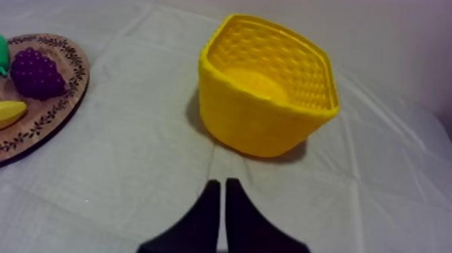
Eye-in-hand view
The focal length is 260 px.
Q: Is the breadth of the yellow basket smaller than 37cm? Return a boolean.
A: True
Q: Range to the yellow basket? Answer in a sentence.
A: From the viewpoint of this photo, the yellow basket is 29.1cm away.
